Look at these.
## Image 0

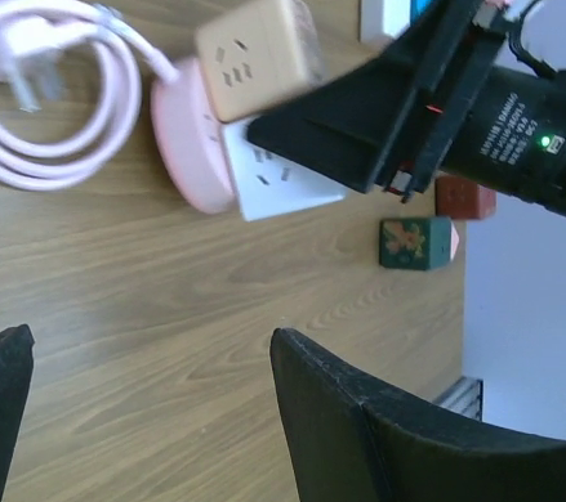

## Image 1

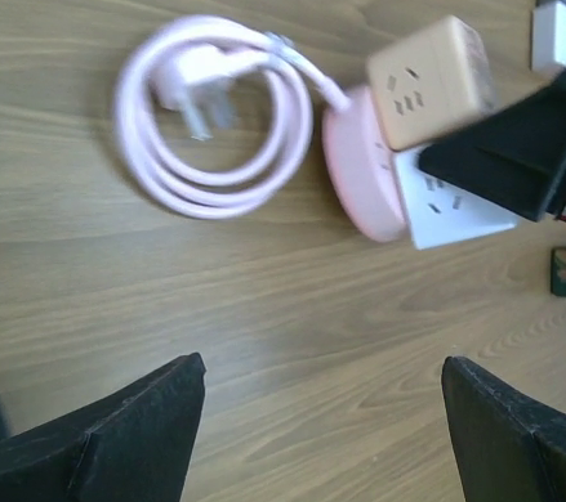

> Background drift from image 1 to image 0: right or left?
left
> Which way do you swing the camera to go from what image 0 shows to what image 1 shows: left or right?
left
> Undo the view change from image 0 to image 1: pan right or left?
right
